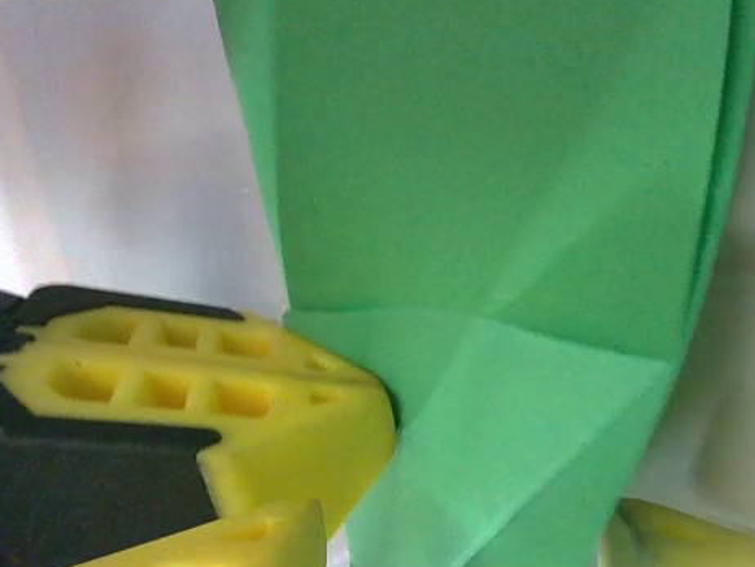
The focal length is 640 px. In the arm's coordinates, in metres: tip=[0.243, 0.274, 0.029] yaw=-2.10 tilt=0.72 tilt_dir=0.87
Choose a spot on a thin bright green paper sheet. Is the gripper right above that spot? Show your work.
Thin bright green paper sheet: at (495, 102)
Spot straight below the gripper: (512, 493)
Offset right in the image ≈ -0.009 m
Offset up in the image ≈ 0.059 m
Image right, in the arm's axes = (cos(yaw), sin(yaw)) = (cos(-2.10), sin(-2.10)) = (-0.505, -0.863)
Image up, in the arm's axes = (-sin(yaw), cos(yaw)) = (0.863, -0.505)
Move = offset right × image right + offset up × image up = -0.009 × (-0.505, -0.863) + 0.059 × (0.863, -0.505) = (0.055, -0.022) m
Goal = tip + move = (0.243, 0.274) + (0.055, -0.022) = (0.298, 0.252) m
Length of the move = √(0.055² + (-0.022)²) = 0.059 m
Lined up (within 0.02 m)? 0.059 ≥ 0.02, so no
